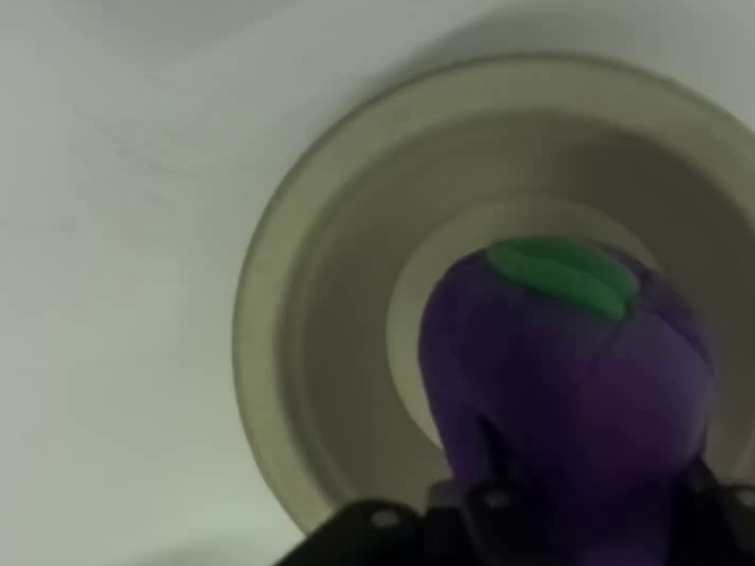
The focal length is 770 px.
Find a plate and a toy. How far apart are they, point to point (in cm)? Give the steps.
Plate: pixel (263, 336), depth: about 21.9 cm
Toy: pixel (571, 378), depth: about 14.0 cm
Offset in the image plane: about 7.3 cm
Depth offset = 21.9 - 14.0 = 7.9 cm
Straight-line distance = sqrt(offset in the image plane^2 + depth offset^2) = sqrt(7.3^2 + 7.9^2) = 10.8 cm
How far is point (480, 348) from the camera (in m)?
0.151
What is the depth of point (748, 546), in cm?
10.9
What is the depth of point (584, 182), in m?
0.214
